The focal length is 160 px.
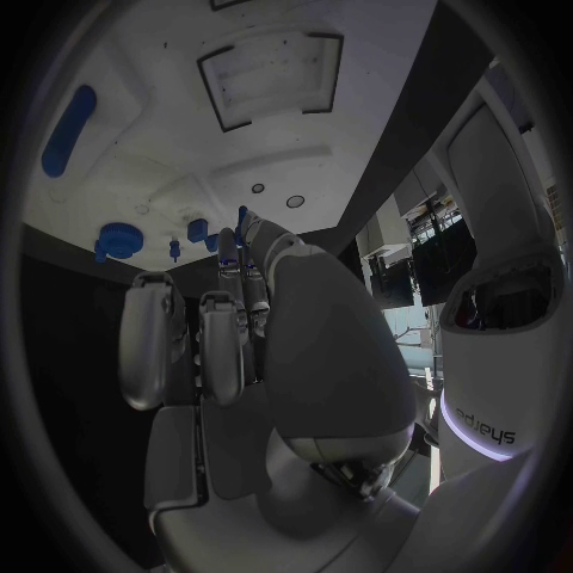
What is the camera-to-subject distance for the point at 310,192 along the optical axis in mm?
174

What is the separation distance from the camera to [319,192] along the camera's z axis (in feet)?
0.583

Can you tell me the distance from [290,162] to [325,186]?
0.198 ft

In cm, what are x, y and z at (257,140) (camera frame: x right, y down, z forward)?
(-1.9, -8.9, 10.3)

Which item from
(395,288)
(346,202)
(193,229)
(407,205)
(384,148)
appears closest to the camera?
(384,148)

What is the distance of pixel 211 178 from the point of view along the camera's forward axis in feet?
0.405

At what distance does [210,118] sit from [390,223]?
1749 millimetres

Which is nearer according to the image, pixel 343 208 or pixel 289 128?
pixel 289 128

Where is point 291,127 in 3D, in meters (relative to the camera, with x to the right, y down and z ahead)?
(0.007, -0.095, 0.098)

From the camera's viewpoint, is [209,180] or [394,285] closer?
[209,180]

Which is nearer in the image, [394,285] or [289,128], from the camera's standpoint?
[289,128]

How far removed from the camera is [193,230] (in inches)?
6.50

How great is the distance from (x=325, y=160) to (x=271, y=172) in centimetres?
5.2

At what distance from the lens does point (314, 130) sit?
102 mm

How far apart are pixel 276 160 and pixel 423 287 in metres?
1.328

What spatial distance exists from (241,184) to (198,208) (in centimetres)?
5.4

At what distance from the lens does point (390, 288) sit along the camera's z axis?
60.18 inches

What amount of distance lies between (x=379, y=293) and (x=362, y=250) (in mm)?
463

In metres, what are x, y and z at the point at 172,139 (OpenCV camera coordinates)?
(-0.077, -0.082, 0.078)

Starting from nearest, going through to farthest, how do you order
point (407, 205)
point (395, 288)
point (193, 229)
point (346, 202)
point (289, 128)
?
point (289, 128)
point (193, 229)
point (346, 202)
point (407, 205)
point (395, 288)

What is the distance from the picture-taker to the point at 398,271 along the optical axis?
1.423 m

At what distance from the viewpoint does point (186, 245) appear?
0.215m

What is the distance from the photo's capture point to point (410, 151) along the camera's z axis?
12.5 cm
